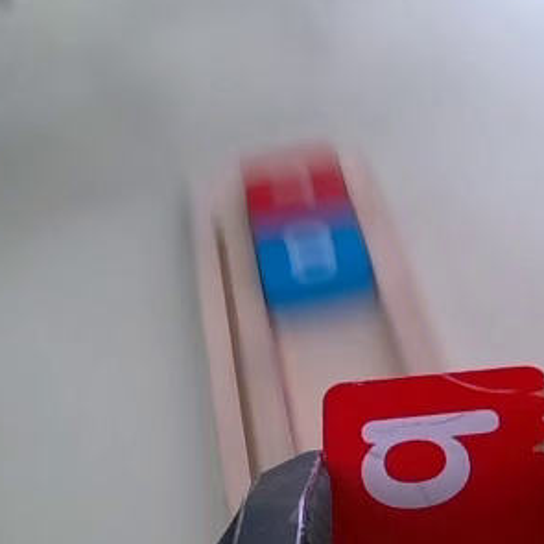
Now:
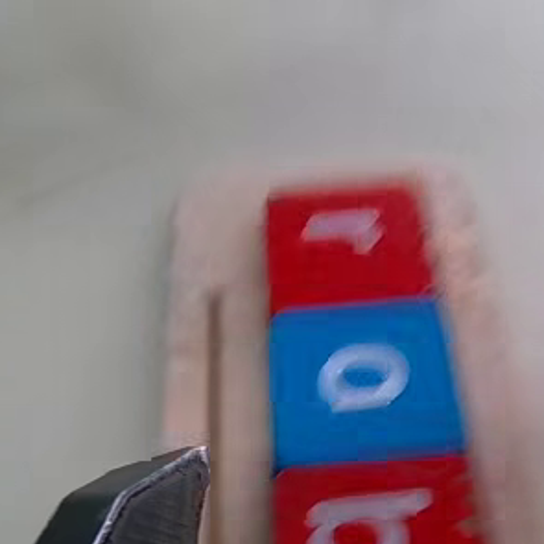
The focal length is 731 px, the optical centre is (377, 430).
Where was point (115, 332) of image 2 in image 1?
[169, 236]
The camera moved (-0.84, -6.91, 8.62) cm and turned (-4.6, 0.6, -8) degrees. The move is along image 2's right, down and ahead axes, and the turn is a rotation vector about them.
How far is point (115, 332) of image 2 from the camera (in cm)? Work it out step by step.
Same point in image 1: (169, 236)
Lens distortion: small
Corrected for the turn = (169, 236) rotated by (4.6, -0.6, 8) degrees = (189, 142)
Disparity in y = 142 - 332 = -190 px
Pixels from centre = 142 - 430 = -288 px
Depth = (focal length * move down - pixels from centre * move ahead) / disparity = (731 * (-6.91) - (-288) * 8.62) / (-190) = (-5051.21 - (-2482.56)) / (-190) = -2568.65 / (-190) = 13.5 cm
